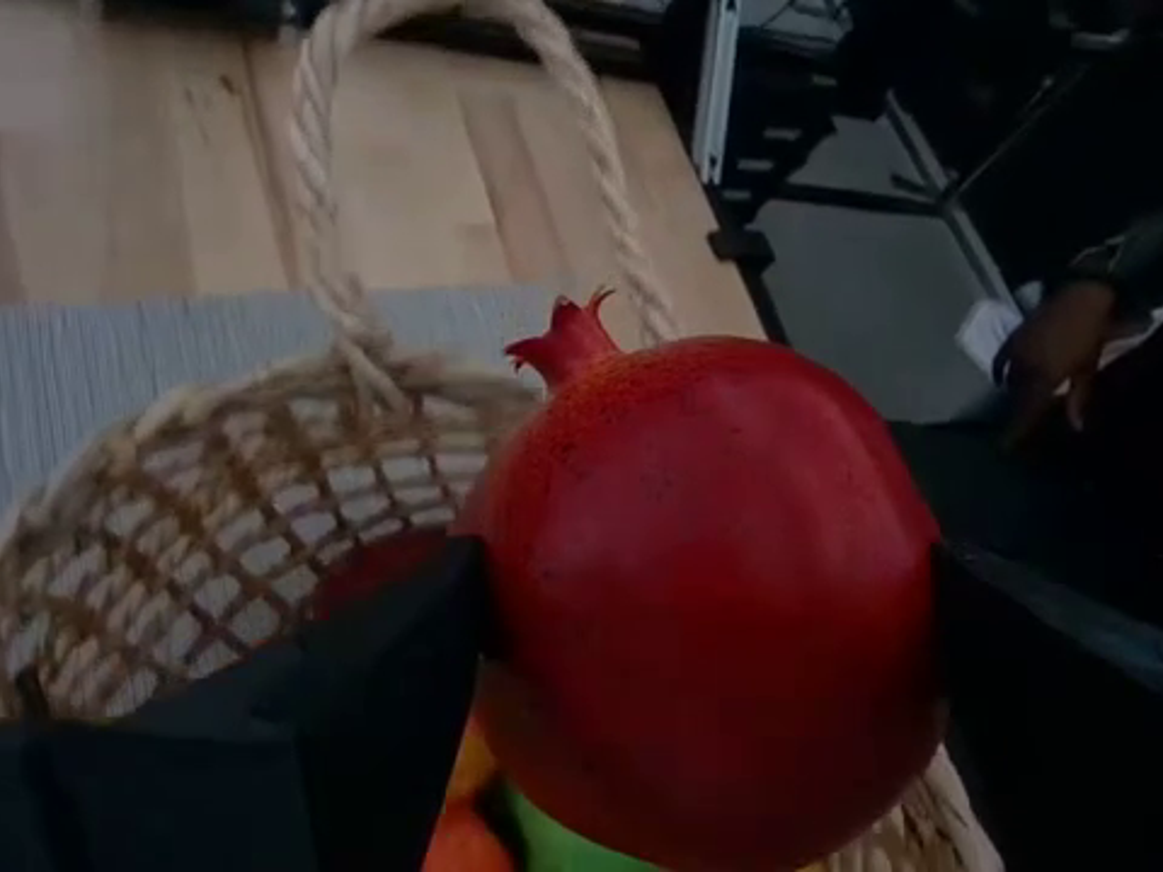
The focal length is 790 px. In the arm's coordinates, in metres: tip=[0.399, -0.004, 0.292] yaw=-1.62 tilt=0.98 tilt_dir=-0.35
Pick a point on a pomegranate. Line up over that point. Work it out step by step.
Pomegranate: at (699, 594)
Going straight down, the gripper lands at: (717, 580)
Gap right in the image ≈ -0.010 m
Gap up in the image ≈ -0.008 m
Image right, in the arm's axes = (cos(yaw), sin(yaw)) = (cos(-1.62), sin(-1.62)) = (-0.049, -0.999)
Image up, in the arm's axes = (-sin(yaw), cos(yaw)) = (0.999, -0.049)
Move = gap right × image right + gap up × image up = -0.010 × (-0.049, -0.999) + (-0.008) × (0.999, -0.049) = (-0.008, 0.010) m
New position = tip + move = (0.399, -0.004) + (-0.008, 0.010) = (0.391, 0.006) m
Distance to move = √((-0.008)² + 0.010²) = 0.013 m
Lined up already (within 0.02 m)? 0.013 < 0.02, so yes
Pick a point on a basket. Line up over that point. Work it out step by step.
Basket: at (153, 524)
Going straight down, the gripper lands at: (717, 580)
Gap right in the image ≈ -0.110 m
Gap up in the image ≈ 0.075 m
Image right, in the arm's axes = (cos(yaw), sin(yaw)) = (cos(-1.62), sin(-1.62)) = (-0.049, -0.999)
Image up, in the arm's axes = (-sin(yaw), cos(yaw)) = (0.999, -0.049)
Move = gap right × image right + gap up × image up = -0.110 × (-0.049, -0.999) + 0.075 × (0.999, -0.049) = (0.080, 0.106) m
New position = tip + move = (0.399, -0.004) + (0.080, 0.106) = (0.479, 0.102) m
Distance to move = √(0.080² + 0.106²) = 0.133 m
Lined up already (within 0.02 m)? 0.133 ≥ 0.02, so no
